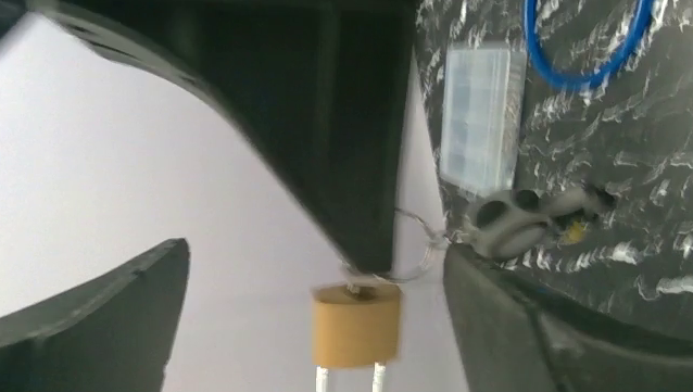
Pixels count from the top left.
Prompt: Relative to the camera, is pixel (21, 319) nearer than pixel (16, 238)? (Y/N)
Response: Y

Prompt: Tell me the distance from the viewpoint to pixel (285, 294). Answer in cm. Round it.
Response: 77

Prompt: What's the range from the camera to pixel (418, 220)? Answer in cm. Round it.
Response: 88

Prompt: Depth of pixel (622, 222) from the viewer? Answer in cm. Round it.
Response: 51

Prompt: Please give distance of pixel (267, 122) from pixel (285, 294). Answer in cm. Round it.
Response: 67

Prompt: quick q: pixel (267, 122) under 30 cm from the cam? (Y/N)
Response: Y

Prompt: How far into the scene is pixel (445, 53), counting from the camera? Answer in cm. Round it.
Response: 80

